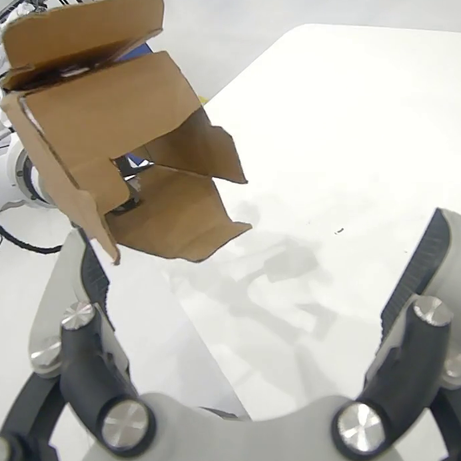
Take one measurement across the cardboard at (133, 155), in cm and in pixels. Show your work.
Real size ≈ 13.5 cm
Edges: (59, 8), (186, 259)
Apparent size = √((186 − 59)² + (259 − 8)²) = 281 px
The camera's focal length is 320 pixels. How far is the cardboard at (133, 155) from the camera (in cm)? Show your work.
Depth = focal length × real size ÷ apparent size = 320 × 13.5 ÷ 281 = 15.4 cm
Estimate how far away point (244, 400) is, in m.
0.315
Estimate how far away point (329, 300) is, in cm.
33.8
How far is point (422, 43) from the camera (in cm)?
52.2
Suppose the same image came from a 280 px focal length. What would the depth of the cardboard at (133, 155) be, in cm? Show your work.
Depth = focal length × real size ÷ apparent size = 280 × 13.5 ÷ 281 = 13.5 cm
